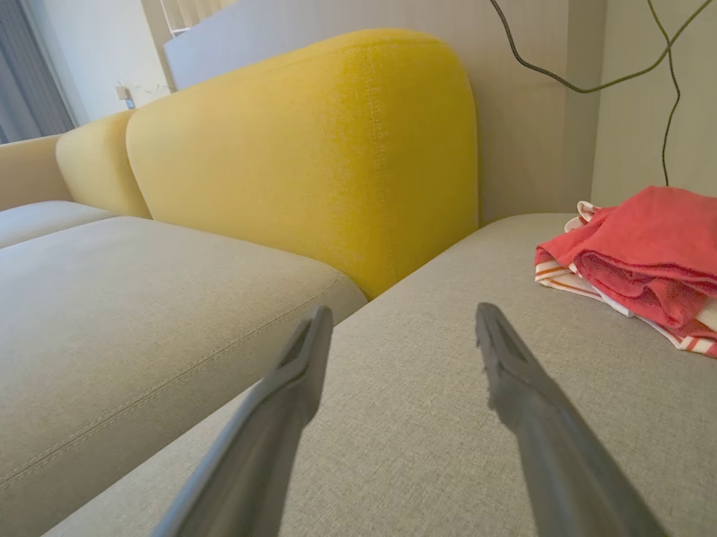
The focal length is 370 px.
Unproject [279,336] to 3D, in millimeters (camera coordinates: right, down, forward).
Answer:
(-105, 93, 507)

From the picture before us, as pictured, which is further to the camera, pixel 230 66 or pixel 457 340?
pixel 230 66

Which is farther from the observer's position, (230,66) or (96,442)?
(230,66)

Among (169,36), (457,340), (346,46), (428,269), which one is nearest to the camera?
(457,340)

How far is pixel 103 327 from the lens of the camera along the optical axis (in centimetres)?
50.7

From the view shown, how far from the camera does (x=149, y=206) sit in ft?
4.44

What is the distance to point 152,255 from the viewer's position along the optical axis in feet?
2.58

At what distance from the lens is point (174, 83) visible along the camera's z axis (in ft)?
5.23

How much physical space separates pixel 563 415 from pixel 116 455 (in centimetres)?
45.0

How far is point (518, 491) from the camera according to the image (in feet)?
0.56

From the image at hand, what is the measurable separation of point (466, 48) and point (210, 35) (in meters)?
0.97

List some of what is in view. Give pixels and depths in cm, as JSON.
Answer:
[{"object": "folded red cloth garment", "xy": [671, 246], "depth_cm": 26.2}, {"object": "rounded yellow fabric backrest", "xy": [311, 149], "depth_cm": 62.5}, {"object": "broad grey fabric seat cushion", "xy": [408, 447], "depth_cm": 21.0}]

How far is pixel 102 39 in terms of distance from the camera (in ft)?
6.13

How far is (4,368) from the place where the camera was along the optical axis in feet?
1.50

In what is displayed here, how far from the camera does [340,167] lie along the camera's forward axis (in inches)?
23.31

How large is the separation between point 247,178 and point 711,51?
0.89m

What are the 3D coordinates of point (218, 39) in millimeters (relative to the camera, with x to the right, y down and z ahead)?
(-445, -735, 1241)

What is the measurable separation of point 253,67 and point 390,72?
33.1 centimetres
